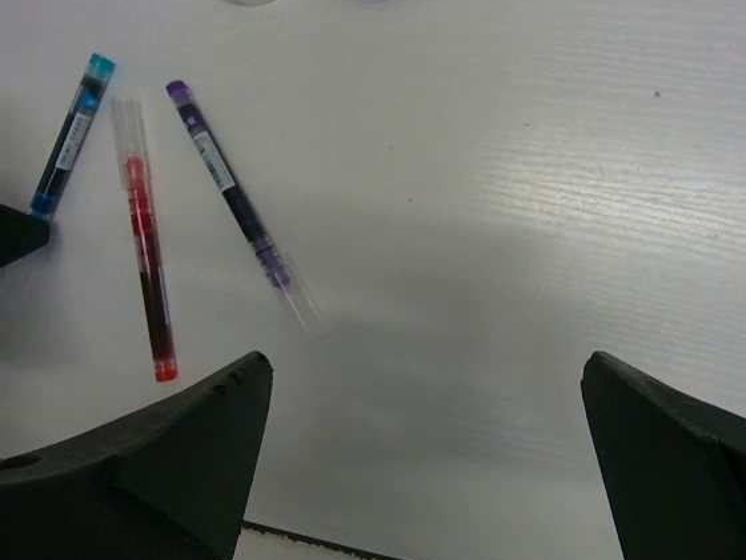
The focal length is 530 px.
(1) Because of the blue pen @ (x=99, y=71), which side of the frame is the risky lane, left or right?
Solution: Left.
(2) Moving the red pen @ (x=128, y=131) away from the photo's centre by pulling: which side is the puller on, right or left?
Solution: Left.
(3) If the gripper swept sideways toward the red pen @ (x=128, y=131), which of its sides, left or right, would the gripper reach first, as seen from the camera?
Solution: Right.
